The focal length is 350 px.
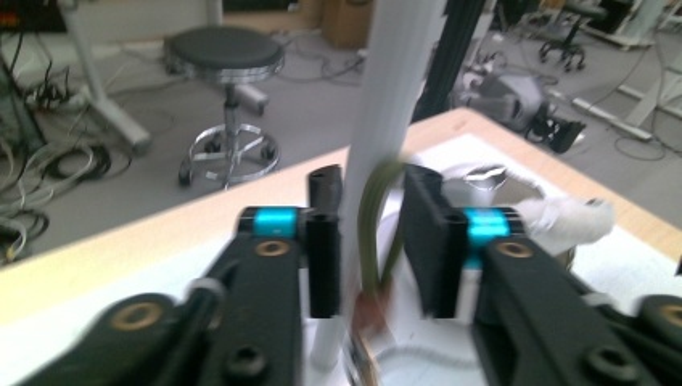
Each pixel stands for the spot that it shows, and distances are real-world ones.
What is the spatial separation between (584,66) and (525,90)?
1876mm

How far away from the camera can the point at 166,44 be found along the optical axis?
93.3 centimetres

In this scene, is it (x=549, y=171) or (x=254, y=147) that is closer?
(x=549, y=171)

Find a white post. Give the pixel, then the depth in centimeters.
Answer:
(394,103), 11.5 centimeters

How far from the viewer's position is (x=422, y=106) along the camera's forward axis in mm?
1408

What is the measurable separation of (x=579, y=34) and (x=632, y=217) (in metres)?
4.113

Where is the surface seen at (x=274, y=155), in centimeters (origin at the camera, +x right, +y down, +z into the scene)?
(-27.0, -15.3, 141.0)

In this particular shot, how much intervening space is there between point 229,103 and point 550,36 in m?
3.344

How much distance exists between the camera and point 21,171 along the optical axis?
119.4 cm

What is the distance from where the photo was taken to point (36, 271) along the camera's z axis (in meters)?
0.296

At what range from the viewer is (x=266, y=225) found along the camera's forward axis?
3.43 inches

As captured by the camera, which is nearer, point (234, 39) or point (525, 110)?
point (234, 39)

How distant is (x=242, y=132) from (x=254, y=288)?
1530 millimetres

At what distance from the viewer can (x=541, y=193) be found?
30.0 cm

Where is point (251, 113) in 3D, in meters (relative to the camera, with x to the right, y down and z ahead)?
(-0.436, -0.389, 1.699)

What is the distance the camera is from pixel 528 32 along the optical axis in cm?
334.4

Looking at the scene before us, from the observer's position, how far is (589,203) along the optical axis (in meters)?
0.217
